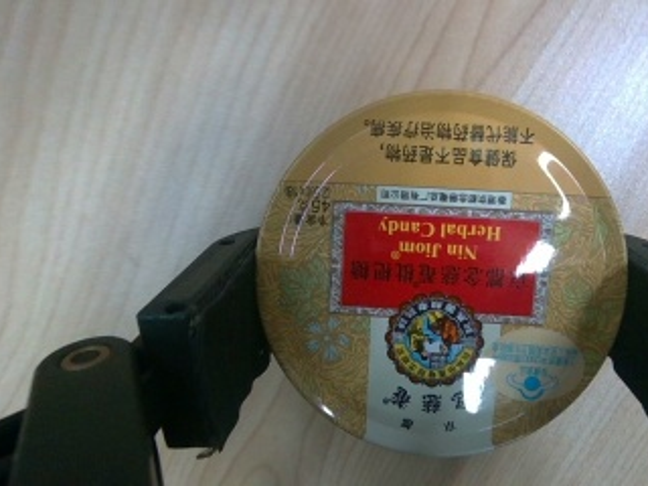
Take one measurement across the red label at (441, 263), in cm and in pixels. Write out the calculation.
Physical size ≈ 3.4 cm
Edges: (342, 258), (526, 268)
Size in pixels = √((526 − 342)² + (268 − 258)²) = 184 px
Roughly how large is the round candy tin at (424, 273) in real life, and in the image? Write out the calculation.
Physical size ≈ 6.9 cm
Edges: (260, 273), (624, 273)
Size in pixels = 624 − 260 = 364 px
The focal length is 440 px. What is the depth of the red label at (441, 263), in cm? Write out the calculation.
Depth = focal length × physical size ÷ size in pixels = 440 × 3.4 ÷ 184 = 8.1 cm
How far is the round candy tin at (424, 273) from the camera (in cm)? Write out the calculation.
Depth = focal length × physical size ÷ size in pixels = 440 × 6.9 ÷ 364 = 8.3 cm
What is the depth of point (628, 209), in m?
0.118
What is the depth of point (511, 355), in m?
0.082
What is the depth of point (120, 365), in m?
0.063
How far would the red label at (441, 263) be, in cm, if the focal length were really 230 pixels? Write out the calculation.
Depth = focal length × physical size ÷ size in pixels = 230 × 3.4 ÷ 184 = 4.2 cm
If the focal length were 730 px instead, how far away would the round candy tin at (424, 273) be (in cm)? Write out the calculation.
Depth = focal length × physical size ÷ size in pixels = 730 × 6.9 ÷ 364 = 13.8 cm
